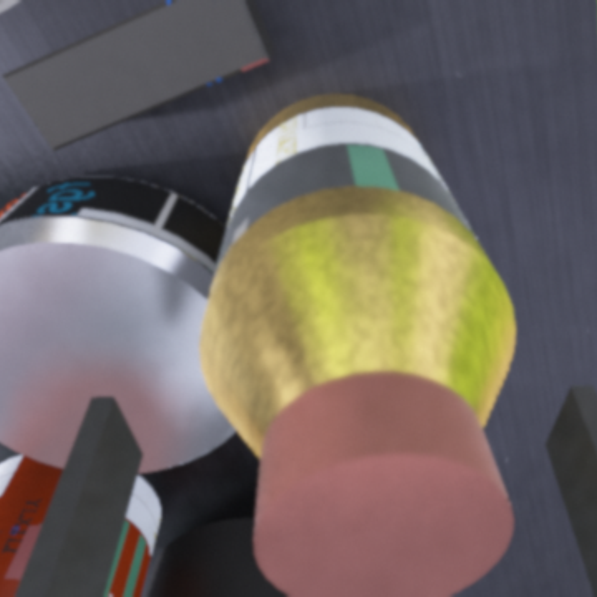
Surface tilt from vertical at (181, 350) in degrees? 90°
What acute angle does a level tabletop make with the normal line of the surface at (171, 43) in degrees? 90°
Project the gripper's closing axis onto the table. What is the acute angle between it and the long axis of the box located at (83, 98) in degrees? 20°
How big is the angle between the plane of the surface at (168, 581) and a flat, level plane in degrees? 85°
